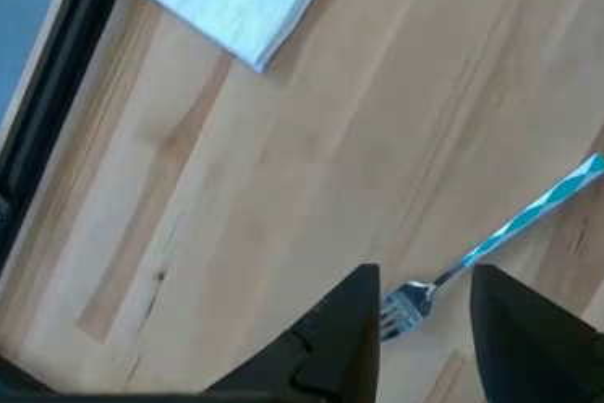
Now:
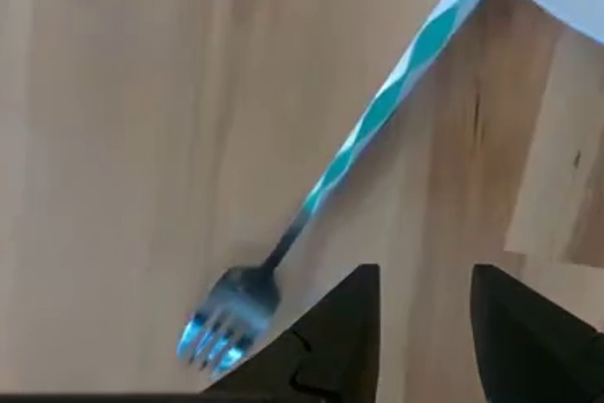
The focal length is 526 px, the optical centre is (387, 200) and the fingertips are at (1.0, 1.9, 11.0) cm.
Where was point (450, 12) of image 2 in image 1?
[580, 177]
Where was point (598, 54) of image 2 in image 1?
out of view
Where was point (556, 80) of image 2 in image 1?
out of view
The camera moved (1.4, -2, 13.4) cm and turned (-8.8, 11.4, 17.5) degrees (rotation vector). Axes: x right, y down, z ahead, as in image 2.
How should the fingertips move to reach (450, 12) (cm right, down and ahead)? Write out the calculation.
Match in image 1: (580, 177)
Lens distortion: small
With the camera's turn undone = (580, 177) rotated by (8.8, -11.4, -17.5) degrees = (445, 58)
Disparity in y = 58 − 12 = 46 px
Pixels from centre = 58 − 200 = -142 px
Depth = (focal length × move down − pixels from centre × move ahead) ÷ disparity = (526 × (-2) − (-142) × 13.4) ÷ 46 = (-1052 − (-1902.8)) ÷ 46 = 850.8 ÷ 46 = 18.5 cm
Right of the camera = (x − centre x) × depth ÷ focal length = (450 − 387) × 18.5 ÷ 526 = 2.2 cm
Down from the camera = (y − centre y) × depth ÷ focal length = (12 − 200) × 18.5 ÷ 526 = -6.6 cm
Offset = (right, down, depth) − fingertips = (2.2, -6.6, 18.5) − (1.0, 1.9, 11.0) = (1.2, -8.5, 7.5) cm
Is that point where the fingertips would close? no
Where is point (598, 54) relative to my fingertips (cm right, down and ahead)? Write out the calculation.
Match in image 1: out of view, so can't triangulate
Depth ≈ 19.3 cm
Right of the camera = (x − centre x) × depth ÷ focal length = (598 − 387) × 19.3 ÷ 526 = 7.7 cm
Down from the camera = (y − centre y) × depth ÷ focal length = (54 − 200) × 19.3 ÷ 526 = -5.4 cm
Offset = (right, down, depth) − fingertips = (7.7, -5.4, 19.3) − (1.0, 1.9, 11.0) = (6.7, -7.3, 8.3) cm
Is that point where the fingertips would close? no
